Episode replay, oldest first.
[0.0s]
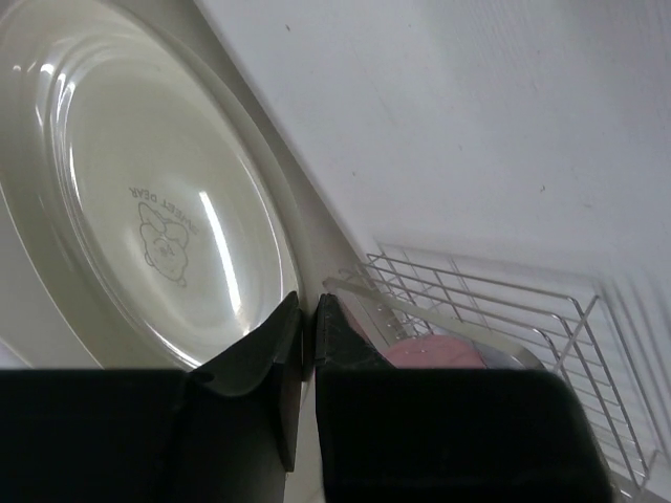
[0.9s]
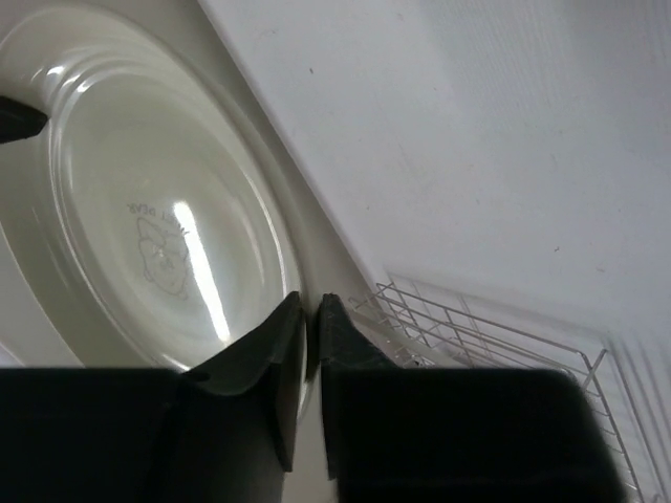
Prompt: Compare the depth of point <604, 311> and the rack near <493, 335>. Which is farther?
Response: the rack near <493, 335>

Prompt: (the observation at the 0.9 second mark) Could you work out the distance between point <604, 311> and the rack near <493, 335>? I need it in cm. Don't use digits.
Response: twenty centimetres

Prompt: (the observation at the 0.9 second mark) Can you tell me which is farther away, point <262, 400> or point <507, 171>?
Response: point <507, 171>

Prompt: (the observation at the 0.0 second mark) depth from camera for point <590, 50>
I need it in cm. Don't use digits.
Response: twenty-five centimetres

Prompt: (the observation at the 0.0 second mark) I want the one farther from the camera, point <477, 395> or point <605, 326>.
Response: point <605, 326>

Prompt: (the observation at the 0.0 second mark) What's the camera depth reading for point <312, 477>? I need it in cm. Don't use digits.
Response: eighty-four centimetres

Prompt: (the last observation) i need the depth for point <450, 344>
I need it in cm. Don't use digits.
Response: sixty-seven centimetres

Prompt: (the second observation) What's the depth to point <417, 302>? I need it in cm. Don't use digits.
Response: sixty-eight centimetres

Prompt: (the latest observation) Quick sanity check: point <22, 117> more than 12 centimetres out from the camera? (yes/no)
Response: yes

